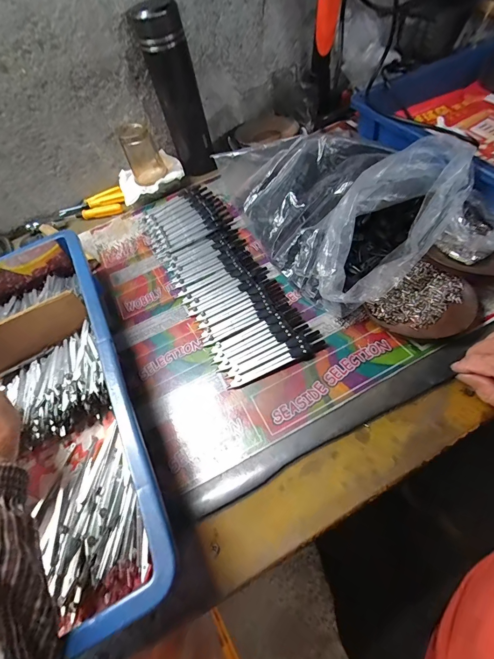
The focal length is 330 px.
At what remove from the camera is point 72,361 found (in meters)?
0.361

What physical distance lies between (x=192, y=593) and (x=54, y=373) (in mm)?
252

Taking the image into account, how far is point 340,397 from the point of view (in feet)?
1.082

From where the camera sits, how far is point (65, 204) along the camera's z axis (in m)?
0.597

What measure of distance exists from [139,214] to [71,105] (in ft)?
0.593

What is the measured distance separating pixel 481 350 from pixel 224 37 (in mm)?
603

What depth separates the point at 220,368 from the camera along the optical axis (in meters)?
0.368

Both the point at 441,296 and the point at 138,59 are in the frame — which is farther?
the point at 138,59

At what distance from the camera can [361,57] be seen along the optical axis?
0.654 m

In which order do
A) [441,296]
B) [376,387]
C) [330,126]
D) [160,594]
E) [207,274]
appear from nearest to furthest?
[160,594] → [376,387] → [441,296] → [207,274] → [330,126]

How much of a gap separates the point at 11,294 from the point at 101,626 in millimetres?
411

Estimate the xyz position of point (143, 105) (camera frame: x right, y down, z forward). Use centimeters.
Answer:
(-17.4, -37.6, 55.3)

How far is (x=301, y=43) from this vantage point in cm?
58.3

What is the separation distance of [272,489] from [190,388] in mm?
136

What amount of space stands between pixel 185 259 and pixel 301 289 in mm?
180

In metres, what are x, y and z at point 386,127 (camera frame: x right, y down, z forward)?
(0.210, -0.303, 0.493)

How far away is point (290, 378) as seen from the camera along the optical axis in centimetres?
35.1

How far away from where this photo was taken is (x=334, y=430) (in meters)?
0.313

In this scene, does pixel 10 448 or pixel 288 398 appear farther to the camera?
pixel 288 398

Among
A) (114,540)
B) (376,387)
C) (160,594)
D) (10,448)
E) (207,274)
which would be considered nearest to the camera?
(160,594)

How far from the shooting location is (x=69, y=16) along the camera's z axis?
436 mm

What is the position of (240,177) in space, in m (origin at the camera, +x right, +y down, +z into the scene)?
(-0.010, -0.236, 0.513)
